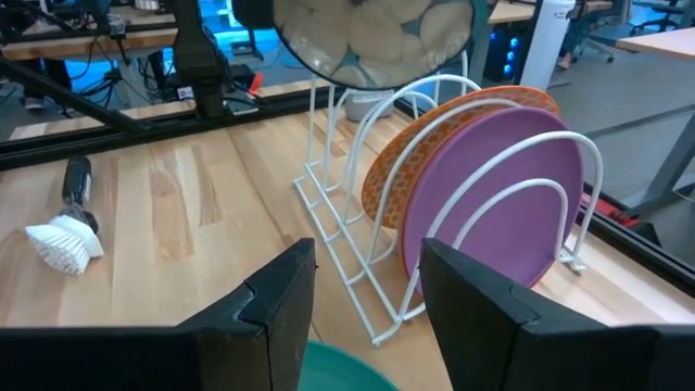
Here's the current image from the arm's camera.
I want to know the distance between the gripper fingertips and the teal plate near [333, 370]. I need it in centimeters. Leave out the unit.
20.7

Range to the purple plate near [510, 238], in centimeters? Leave out the unit.
32.2

how far do the fingers have to go forward to get to the orange plate near [529, 97]
I need it in centimeters. Leave out the unit.
19.1

Is the orange plate near [529, 97] on the left or right of the gripper as seen in the photo?
right

Test item: indicate whether the purple plate near [510, 238] is located left or right of the gripper.
right

